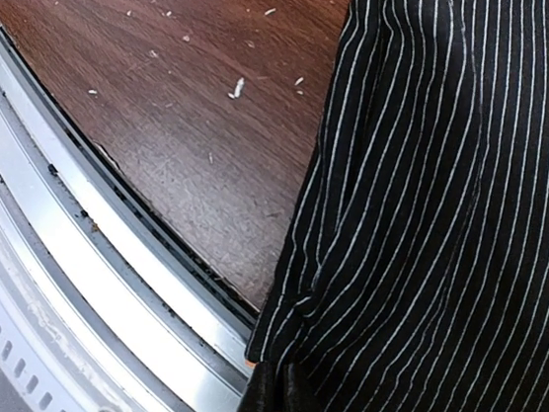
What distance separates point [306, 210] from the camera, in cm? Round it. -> From where the picture was taken, point [306, 210] is about 11 cm away.
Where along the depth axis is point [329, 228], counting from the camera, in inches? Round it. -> From the viewpoint of this photo, point [329, 228] is 4 in away.
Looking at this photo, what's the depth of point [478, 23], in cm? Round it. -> The depth of point [478, 23] is 9 cm.
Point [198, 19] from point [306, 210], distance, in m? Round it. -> A string stretched from point [198, 19] to point [306, 210] would measure 0.09 m.
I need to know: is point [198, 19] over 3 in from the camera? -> yes
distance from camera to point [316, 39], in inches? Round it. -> Measured from the camera, point [316, 39] is 4 in away.
